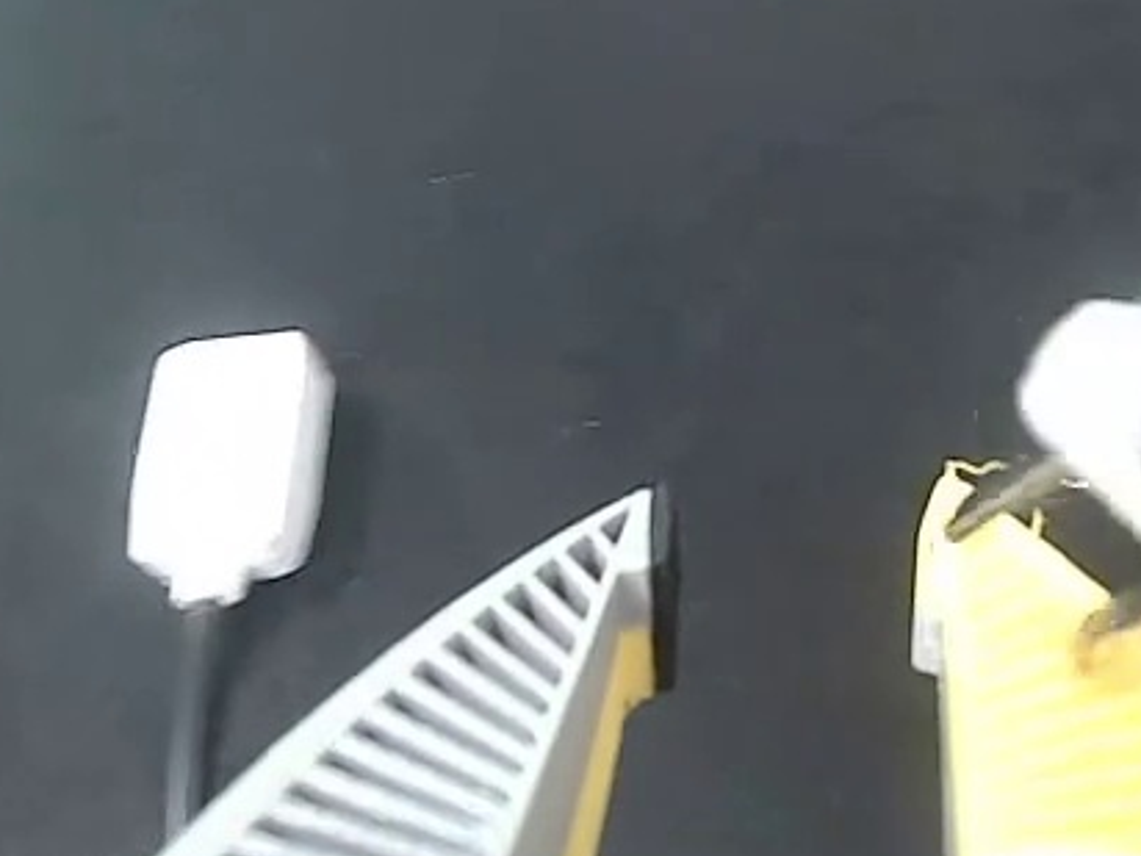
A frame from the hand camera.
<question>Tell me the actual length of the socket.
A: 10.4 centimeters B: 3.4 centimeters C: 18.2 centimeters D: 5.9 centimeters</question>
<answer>D</answer>
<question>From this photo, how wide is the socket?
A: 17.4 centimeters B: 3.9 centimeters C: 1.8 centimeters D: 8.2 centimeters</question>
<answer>B</answer>
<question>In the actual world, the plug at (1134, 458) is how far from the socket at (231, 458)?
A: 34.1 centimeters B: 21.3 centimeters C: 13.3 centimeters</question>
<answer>B</answer>
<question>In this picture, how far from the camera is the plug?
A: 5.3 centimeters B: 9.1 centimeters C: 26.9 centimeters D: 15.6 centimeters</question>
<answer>B</answer>
